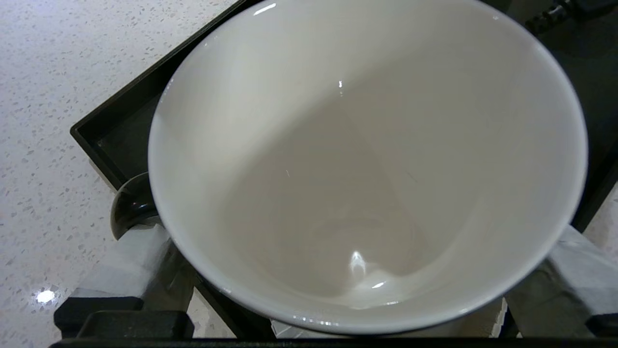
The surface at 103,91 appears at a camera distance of 254mm.
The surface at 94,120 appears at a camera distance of 214mm.
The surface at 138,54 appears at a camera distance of 267mm.
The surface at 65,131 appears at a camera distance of 240mm.
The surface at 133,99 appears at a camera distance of 225mm.
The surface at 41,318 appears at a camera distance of 179mm.
